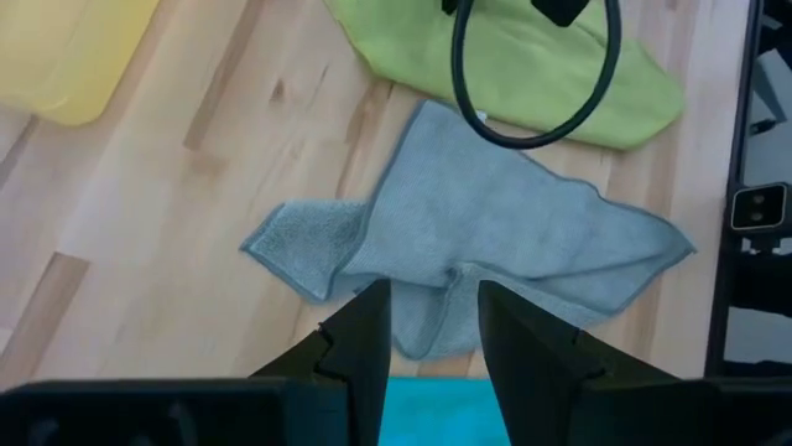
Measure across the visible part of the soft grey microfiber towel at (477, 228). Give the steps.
Real size ≈ 19.7 cm
Opposite edges: (411, 357), (517, 152)
Apparent size = sqrt((517 - 411)^2 + (357 - 152)^2) = 231 px
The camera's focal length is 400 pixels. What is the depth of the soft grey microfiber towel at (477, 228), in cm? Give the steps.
Distance = focal length * real size / apparent size = 400 * 19.7 / 231 = 34.1 cm
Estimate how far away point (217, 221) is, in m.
0.288
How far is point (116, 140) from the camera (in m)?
0.279
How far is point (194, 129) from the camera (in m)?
0.293
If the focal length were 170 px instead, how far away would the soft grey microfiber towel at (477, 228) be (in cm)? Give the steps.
Distance = focal length * real size / apparent size = 170 * 19.7 / 231 = 14.5 cm
